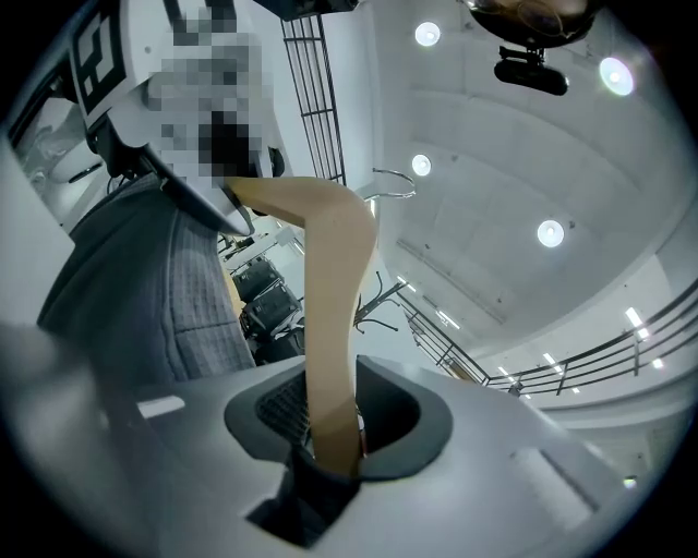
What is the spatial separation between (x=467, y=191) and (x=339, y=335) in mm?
5209

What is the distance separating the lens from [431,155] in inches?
138.54

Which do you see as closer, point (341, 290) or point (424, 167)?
point (341, 290)

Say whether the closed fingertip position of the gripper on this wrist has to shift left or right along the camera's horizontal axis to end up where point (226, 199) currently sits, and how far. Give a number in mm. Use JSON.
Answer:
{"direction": "left", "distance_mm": 82}

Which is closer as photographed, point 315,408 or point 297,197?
point 315,408

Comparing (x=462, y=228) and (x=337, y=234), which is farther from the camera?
(x=462, y=228)

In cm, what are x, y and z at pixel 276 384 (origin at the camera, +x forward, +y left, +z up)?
(6.5, 3.3, -5.0)

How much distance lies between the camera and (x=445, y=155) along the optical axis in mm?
3279

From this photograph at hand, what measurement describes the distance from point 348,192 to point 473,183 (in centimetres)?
505.9

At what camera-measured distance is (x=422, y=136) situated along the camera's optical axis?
3274 mm

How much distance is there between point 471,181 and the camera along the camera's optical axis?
3.28m

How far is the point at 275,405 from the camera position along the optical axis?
6.2cm

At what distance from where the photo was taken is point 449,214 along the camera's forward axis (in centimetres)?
430.2

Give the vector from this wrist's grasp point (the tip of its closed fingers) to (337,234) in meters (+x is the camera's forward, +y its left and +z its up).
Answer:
(0.002, 0.000, 0.080)

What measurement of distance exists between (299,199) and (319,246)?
0.141 feet

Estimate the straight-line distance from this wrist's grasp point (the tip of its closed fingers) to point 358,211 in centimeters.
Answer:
10.0

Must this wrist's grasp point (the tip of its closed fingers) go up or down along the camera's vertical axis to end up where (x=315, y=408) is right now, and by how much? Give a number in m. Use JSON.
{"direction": "down", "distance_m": 0.024}

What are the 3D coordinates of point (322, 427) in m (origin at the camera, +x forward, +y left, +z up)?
(0.076, 0.015, -0.090)

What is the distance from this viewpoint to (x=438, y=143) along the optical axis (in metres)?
3.16

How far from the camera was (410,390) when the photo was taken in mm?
61

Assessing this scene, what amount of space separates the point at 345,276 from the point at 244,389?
0.08m

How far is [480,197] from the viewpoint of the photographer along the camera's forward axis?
3.35 metres

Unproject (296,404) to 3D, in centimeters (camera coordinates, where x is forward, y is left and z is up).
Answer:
(7.9, 3.0, -7.6)

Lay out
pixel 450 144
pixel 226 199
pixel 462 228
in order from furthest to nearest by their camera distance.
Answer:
1. pixel 462 228
2. pixel 450 144
3. pixel 226 199

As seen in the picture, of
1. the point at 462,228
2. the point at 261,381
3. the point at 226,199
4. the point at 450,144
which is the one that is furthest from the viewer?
the point at 462,228

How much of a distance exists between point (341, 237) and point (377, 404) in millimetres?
106

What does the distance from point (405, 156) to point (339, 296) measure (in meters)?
5.43
